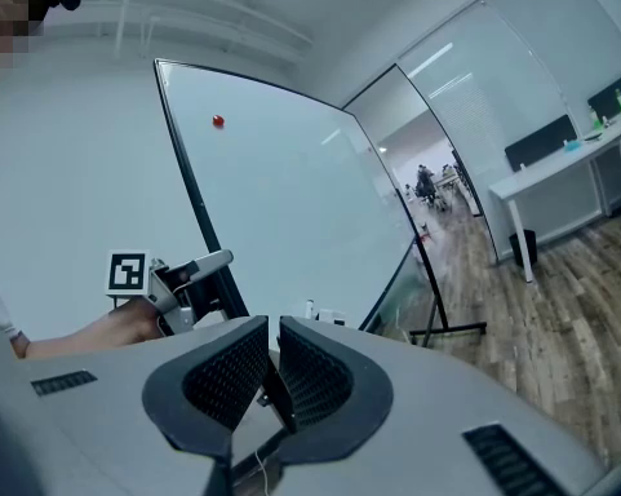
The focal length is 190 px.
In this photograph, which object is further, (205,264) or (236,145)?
(236,145)

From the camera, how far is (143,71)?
777 mm

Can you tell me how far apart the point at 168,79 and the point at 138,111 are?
1016 millimetres

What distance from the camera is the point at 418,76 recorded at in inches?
57.53

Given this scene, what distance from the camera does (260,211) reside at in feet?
1.350

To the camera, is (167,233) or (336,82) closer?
(167,233)

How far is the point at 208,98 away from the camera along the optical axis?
36.7 centimetres

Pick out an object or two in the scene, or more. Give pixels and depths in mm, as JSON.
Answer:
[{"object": "board", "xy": [291, 198], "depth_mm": 490}]

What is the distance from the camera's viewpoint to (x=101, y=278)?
606 mm

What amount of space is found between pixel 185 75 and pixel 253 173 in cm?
34.9

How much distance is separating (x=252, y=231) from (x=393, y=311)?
6.646ft

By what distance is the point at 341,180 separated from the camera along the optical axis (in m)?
0.709

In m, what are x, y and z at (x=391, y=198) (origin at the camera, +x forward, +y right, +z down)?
(1.075, 0.471, -0.272)

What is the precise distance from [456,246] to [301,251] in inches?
122.15

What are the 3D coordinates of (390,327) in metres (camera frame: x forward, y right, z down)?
(1.851, 0.781, 0.774)

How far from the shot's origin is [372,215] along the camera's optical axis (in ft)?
2.666

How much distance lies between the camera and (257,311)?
0.349 metres

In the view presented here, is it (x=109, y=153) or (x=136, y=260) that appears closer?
(x=136, y=260)
